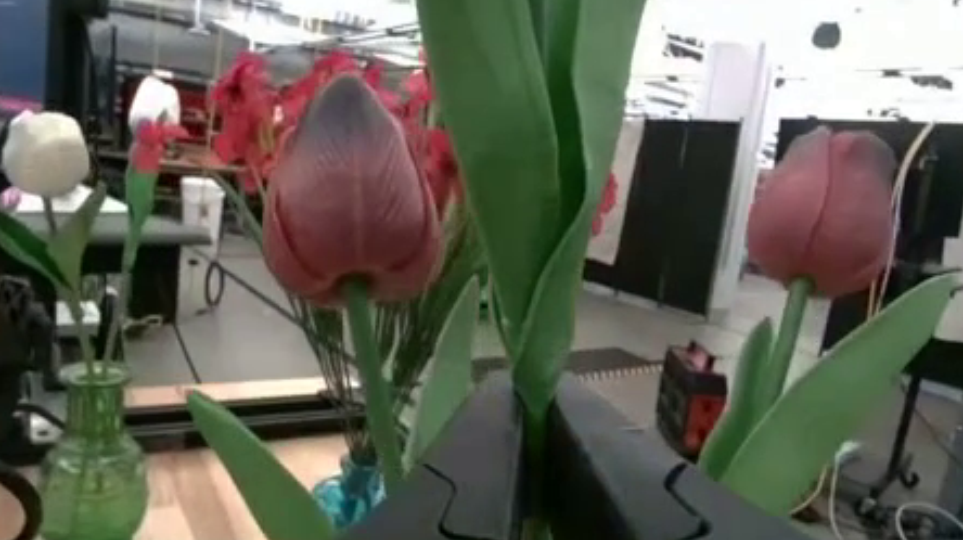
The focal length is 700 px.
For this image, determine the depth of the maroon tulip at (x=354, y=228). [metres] 0.124 metres.
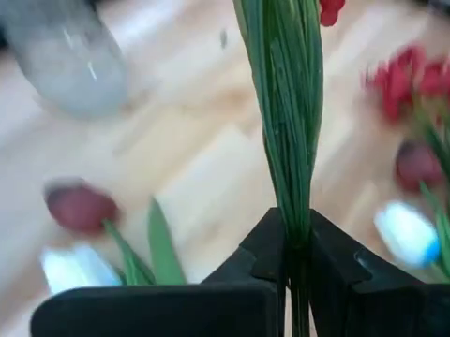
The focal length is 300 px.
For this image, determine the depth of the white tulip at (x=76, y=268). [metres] 0.172 metres.
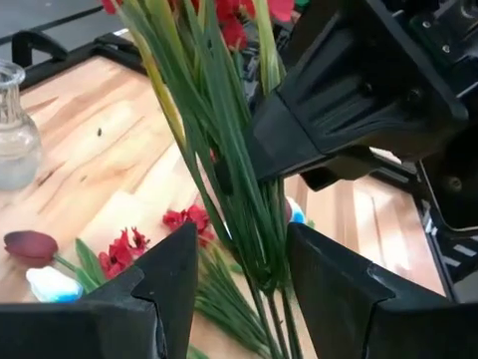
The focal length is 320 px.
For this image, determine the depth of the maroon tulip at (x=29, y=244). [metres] 0.302 metres.
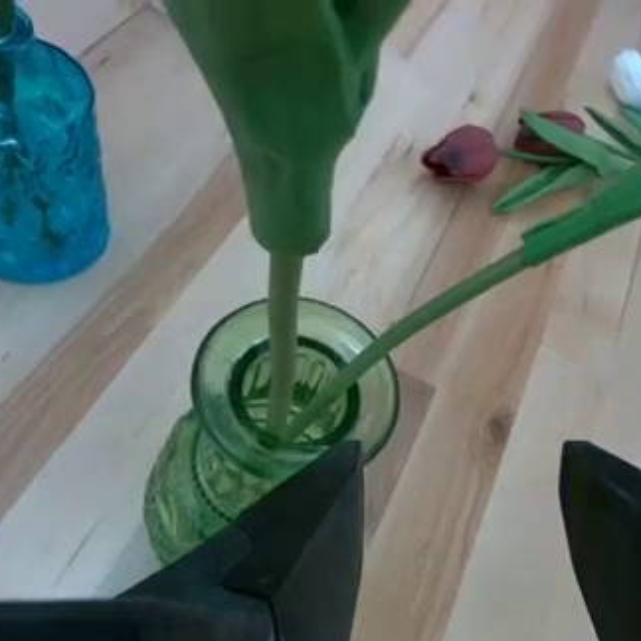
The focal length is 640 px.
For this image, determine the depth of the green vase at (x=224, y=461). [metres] 0.145 metres.
